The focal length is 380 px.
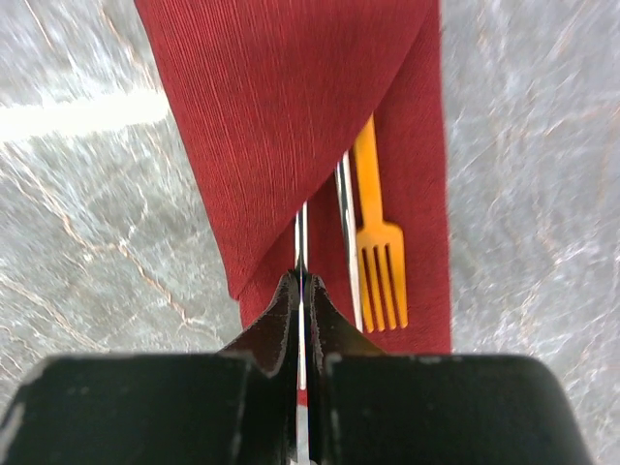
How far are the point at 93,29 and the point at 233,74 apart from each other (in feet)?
0.150

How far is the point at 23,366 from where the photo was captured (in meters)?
0.185

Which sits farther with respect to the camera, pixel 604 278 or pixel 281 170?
pixel 604 278

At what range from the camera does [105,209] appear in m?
0.149

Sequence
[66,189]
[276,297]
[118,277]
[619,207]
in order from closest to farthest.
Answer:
[276,297]
[66,189]
[118,277]
[619,207]

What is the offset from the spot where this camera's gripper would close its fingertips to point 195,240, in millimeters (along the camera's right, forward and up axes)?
(-47, 16, 18)

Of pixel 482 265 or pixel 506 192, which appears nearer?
pixel 506 192

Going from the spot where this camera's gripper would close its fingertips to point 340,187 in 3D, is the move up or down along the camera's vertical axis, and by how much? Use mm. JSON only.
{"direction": "up", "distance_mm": 38}

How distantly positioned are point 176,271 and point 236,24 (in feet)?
0.348

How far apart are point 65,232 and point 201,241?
5.3cm

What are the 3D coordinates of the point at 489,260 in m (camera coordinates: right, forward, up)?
(0.099, 0.207, -0.015)

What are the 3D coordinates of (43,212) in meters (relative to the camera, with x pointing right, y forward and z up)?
(-0.103, 0.145, 0.008)

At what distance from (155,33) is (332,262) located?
0.101m

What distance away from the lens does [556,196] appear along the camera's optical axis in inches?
7.52

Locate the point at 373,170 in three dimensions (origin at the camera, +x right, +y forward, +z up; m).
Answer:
(0.024, 0.139, 0.023)

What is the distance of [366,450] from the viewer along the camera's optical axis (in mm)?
30

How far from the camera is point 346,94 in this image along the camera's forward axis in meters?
0.126

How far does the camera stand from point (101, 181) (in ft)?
0.470

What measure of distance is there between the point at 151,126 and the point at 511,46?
14.0cm

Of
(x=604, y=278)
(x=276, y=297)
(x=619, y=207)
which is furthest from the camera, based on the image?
(x=604, y=278)

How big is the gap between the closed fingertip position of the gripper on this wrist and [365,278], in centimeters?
2.7

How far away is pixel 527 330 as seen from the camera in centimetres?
25.1

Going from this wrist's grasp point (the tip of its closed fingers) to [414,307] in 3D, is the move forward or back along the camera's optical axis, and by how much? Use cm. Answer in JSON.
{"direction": "forward", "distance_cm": 1.9}

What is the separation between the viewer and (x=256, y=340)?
0.282 ft

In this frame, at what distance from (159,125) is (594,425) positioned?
1.477 ft

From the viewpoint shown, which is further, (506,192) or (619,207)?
(619,207)

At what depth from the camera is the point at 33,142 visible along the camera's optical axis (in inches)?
5.17
